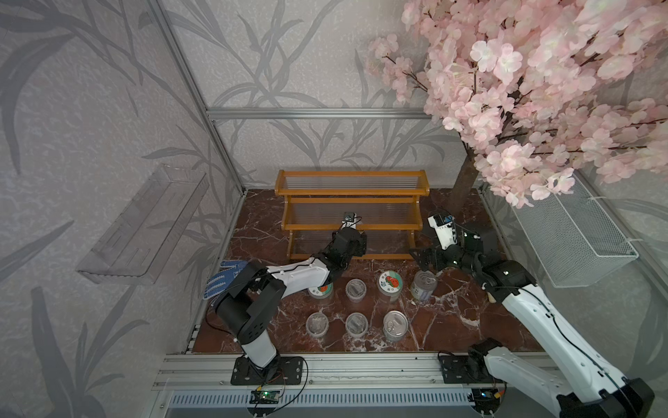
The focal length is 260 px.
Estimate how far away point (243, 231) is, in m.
1.078
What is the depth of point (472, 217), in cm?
112.4
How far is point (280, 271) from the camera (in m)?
0.521
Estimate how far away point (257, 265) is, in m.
0.504
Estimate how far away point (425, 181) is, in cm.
82.9
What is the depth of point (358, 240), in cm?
70.6
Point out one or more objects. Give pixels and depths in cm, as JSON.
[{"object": "brown tree trunk", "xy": [458, 198], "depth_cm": 91.5}]
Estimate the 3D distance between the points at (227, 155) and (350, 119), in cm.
54.9
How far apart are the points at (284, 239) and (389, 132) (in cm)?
61.6
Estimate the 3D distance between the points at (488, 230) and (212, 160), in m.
1.013
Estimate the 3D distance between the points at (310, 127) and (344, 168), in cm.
25.2
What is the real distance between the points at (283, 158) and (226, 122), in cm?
25.8
